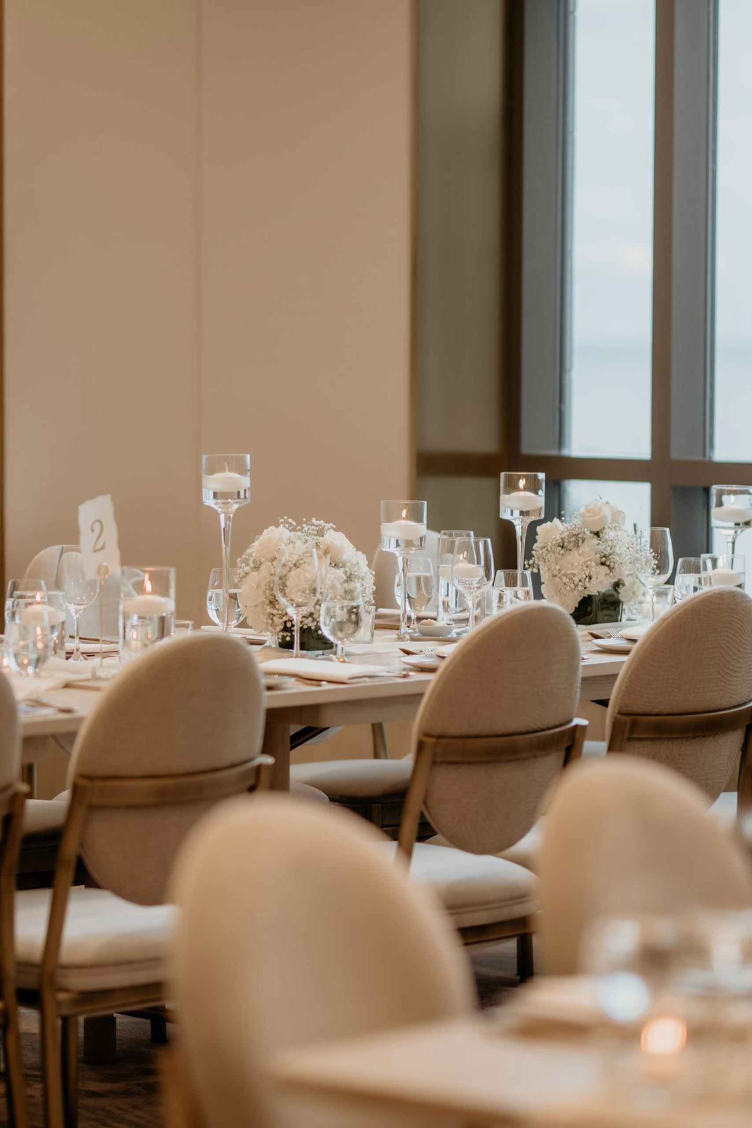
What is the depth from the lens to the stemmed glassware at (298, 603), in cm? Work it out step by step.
Opposite edges: (297, 540), (297, 657)
True span across the line of sight ≈ 23.7 cm
Span in the image = 657 − 540 = 117 px
Focal length ≈ 2830 px
Distance = focal length × true span / span in the image = 2830 × 23.7 / 117 = 573.3 cm
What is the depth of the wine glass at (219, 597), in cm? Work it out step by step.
Opposite edges: (217, 567), (225, 632)
True span across the line of sight ≈ 14.5 cm
Span in the image = √((225 − 217)² + (632 − 567)²) = 65 px
Distance = focal length × true span / span in the image = 2830 × 14.5 / 65 = 631.3 cm
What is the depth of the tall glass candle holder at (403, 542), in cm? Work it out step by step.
Opposite edges: (403, 500), (403, 637)
True span across the line of sight ≈ 31.2 cm
Span in the image = 637 − 500 = 137 px
Distance = focal length × true span / span in the image = 2830 × 31.2 / 137 = 644.5 cm
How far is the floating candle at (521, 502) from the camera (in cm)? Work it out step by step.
Opposite edges: (500, 502), (543, 502)
True span across the line of sight ≈ 10.8 cm
Span in the image = 543 − 500 = 43 px
Distance = focal length × true span / span in the image = 2830 × 10.8 / 43 = 710.8 cm
